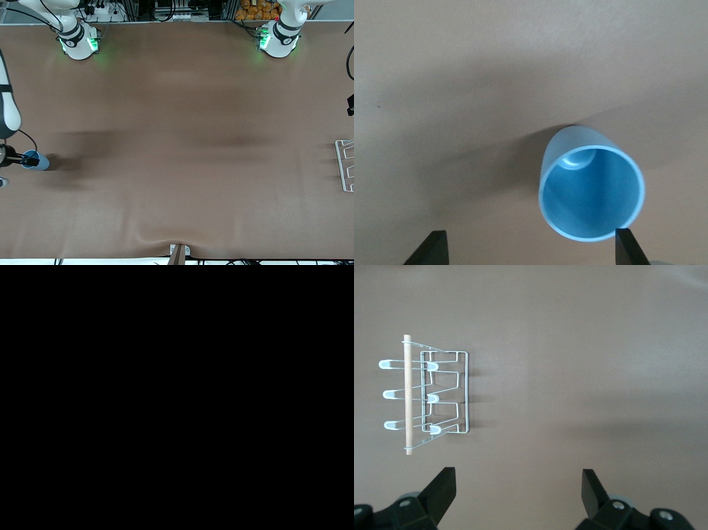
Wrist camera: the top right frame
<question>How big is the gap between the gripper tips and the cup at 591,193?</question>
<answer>Roughly 0.12 metres.</answer>
